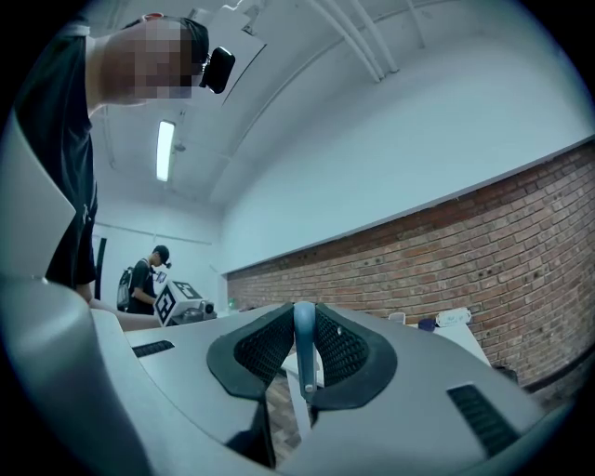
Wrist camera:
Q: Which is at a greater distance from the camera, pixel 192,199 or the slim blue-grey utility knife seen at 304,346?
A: Pixel 192,199
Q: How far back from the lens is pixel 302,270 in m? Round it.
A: Approximately 1.3 meters
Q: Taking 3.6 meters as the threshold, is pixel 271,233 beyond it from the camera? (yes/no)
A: No
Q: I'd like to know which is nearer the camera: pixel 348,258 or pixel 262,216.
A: Pixel 348,258
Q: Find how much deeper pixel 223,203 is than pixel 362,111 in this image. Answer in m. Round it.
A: Approximately 2.3 meters
